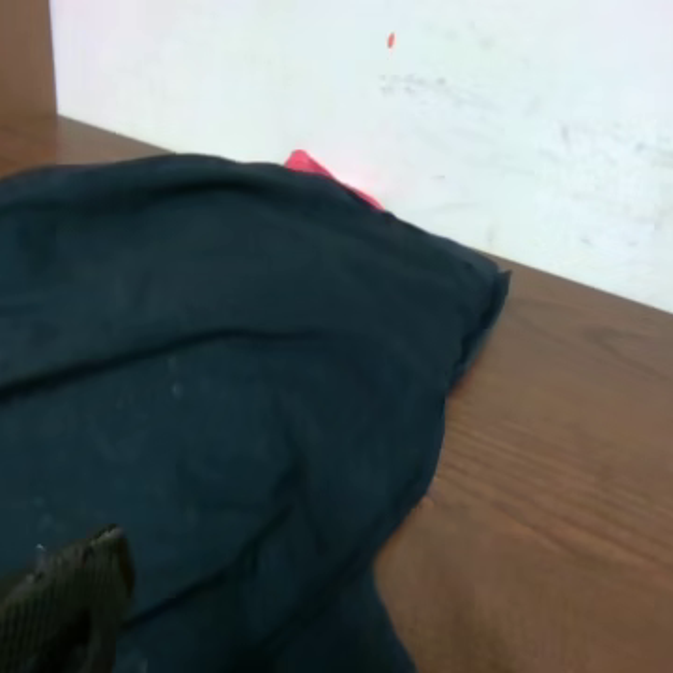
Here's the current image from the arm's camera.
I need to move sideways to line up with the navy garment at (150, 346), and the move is 11.4cm left.
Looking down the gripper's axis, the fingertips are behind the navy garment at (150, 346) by 15.8cm.
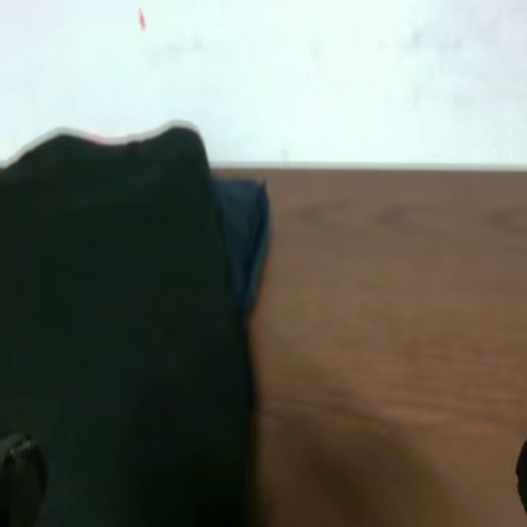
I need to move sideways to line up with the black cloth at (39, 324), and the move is 15.5cm left.
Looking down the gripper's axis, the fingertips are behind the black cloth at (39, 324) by 20.3cm.
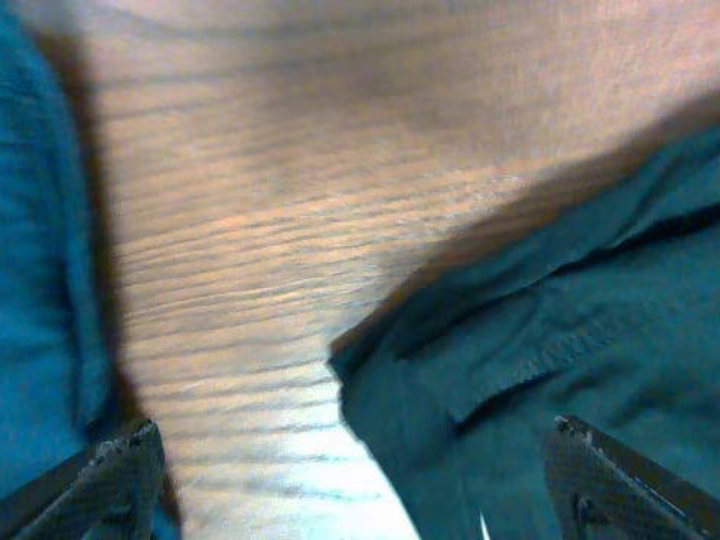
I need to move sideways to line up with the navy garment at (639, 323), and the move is 11.3cm right.
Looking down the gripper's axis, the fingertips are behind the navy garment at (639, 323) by 9.2cm.
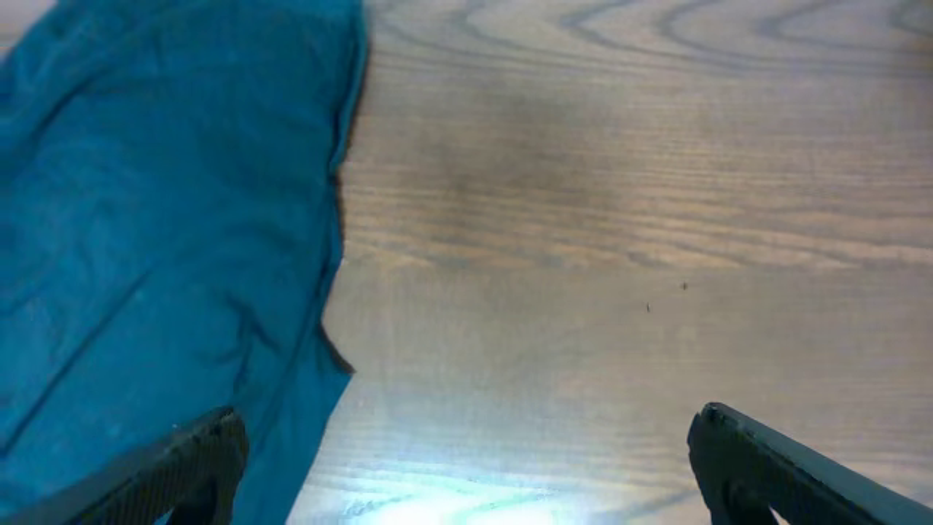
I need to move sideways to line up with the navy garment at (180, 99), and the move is 22.2cm left.
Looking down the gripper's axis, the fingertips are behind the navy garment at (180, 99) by 30.5cm.
